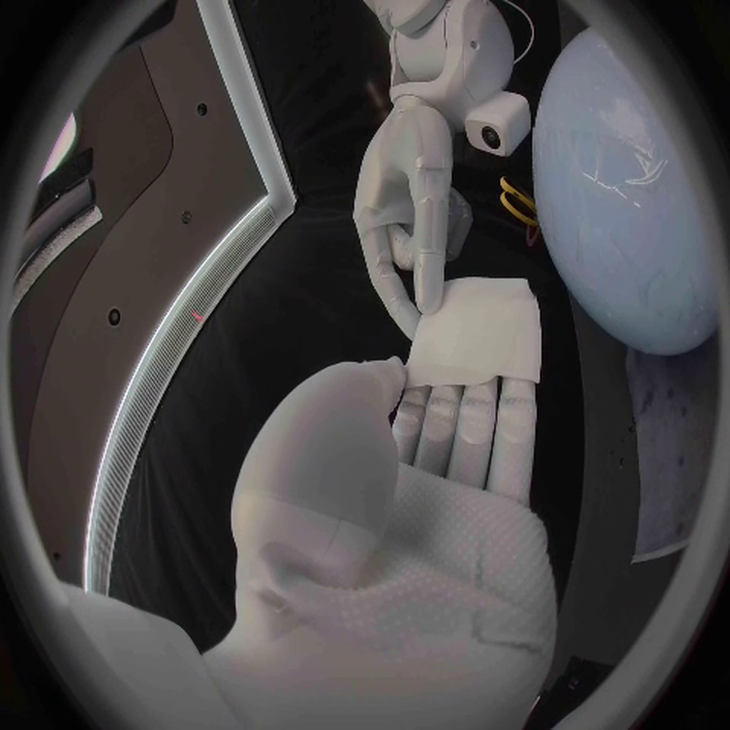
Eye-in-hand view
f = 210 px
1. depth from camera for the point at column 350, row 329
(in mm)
Roughly 728 millimetres
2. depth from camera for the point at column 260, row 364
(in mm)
Roughly 780 millimetres
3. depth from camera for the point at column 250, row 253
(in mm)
Roughly 1193 millimetres
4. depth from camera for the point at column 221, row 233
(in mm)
Roughly 1003 millimetres
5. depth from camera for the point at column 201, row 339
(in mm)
Roughly 978 millimetres
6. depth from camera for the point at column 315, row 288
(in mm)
Roughly 880 millimetres
